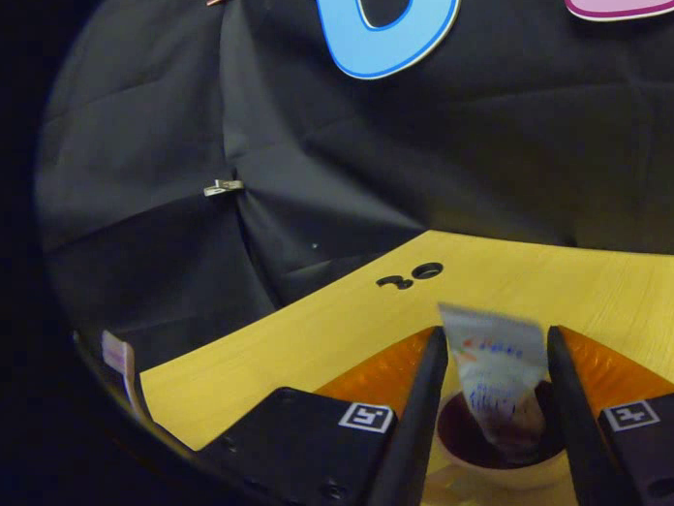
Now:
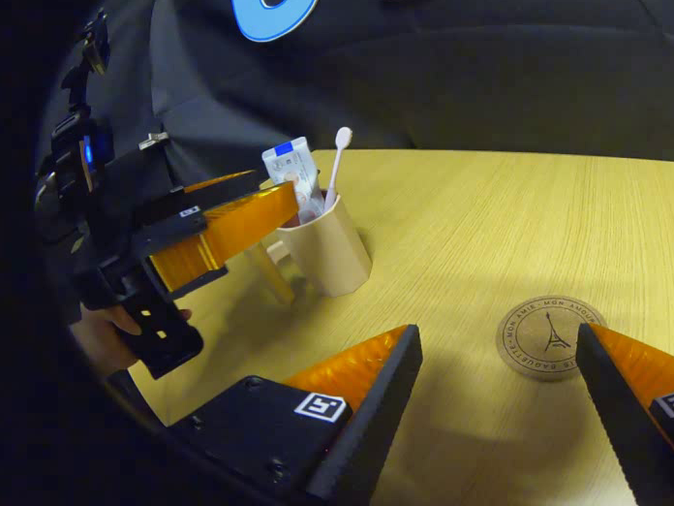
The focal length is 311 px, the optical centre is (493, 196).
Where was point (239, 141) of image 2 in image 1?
[335, 207]
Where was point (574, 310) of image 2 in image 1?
out of view
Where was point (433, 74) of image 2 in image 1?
[649, 150]
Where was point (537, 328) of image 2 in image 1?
out of view
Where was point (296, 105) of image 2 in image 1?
[413, 173]
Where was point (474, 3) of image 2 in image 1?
out of view
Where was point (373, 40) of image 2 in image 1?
[555, 88]
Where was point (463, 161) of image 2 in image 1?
[667, 275]
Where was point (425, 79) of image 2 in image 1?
[634, 158]
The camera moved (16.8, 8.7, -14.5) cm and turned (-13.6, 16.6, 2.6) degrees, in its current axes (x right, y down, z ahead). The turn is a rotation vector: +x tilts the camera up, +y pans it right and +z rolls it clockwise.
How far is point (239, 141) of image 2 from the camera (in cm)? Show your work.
Match in image 1: (335, 207)
Lens distortion: too large to triangulate
Estimated depth ≈ 62.8 cm
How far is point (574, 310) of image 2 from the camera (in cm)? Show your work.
Match in image 1: out of view, so can't triangulate
Estimated depth ≈ 24.9 cm
